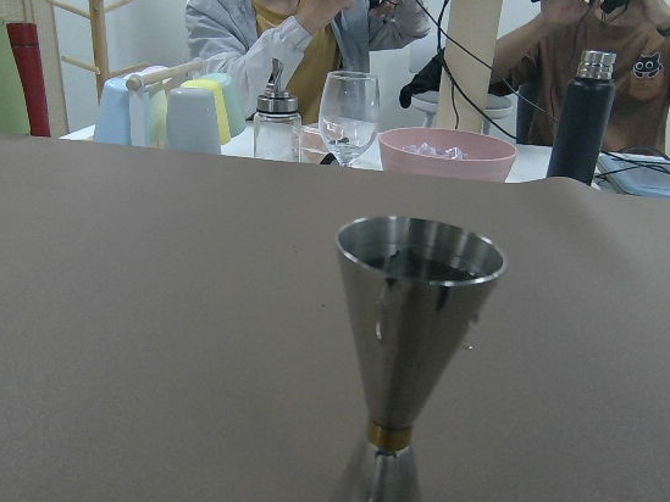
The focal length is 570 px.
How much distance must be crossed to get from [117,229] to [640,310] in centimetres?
38.2

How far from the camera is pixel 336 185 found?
580mm

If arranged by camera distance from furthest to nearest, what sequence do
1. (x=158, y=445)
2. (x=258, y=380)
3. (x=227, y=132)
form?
(x=227, y=132)
(x=258, y=380)
(x=158, y=445)

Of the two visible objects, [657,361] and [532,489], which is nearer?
[532,489]

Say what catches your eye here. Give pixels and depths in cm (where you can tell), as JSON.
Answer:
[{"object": "wine glass", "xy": [348, 115]}, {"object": "pink bowl", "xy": [448, 154]}, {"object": "dark bottle", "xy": [581, 115], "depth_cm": 88.2}]

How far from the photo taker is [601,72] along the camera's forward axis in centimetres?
86.7

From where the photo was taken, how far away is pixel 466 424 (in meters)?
0.266

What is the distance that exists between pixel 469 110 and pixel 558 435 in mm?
998

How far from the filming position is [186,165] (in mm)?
612

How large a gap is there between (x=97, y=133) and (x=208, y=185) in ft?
0.920

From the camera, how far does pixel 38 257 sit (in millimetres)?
390

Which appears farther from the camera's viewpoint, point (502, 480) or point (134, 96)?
point (134, 96)

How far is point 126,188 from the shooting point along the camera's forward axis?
1.751ft

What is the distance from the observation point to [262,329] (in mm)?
326

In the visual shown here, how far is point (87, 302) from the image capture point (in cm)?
34.0

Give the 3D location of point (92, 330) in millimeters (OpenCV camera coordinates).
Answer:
(-136, 45, 313)

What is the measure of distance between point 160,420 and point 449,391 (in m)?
0.140

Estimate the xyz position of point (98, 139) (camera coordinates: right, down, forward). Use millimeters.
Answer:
(-313, -148, 739)
